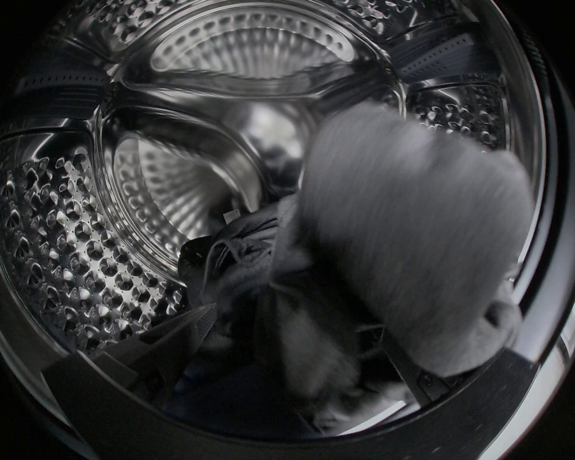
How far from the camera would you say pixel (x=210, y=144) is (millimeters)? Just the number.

146

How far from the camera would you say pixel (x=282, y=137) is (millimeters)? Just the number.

154

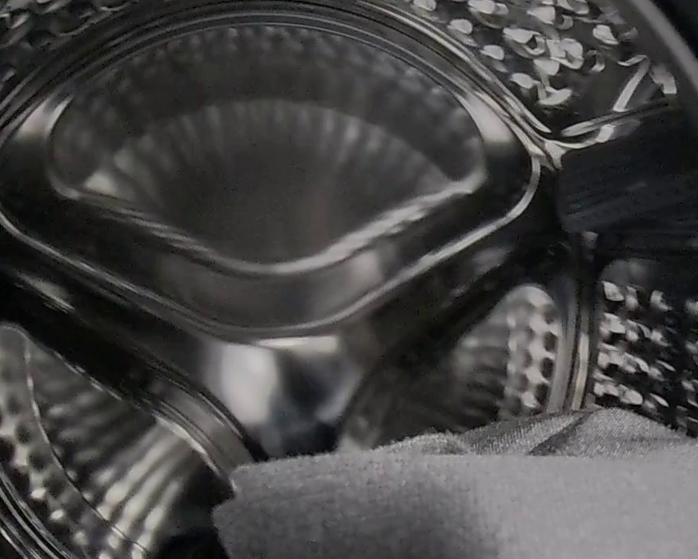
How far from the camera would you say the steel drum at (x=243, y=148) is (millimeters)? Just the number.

276

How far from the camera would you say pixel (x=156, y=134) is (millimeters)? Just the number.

271

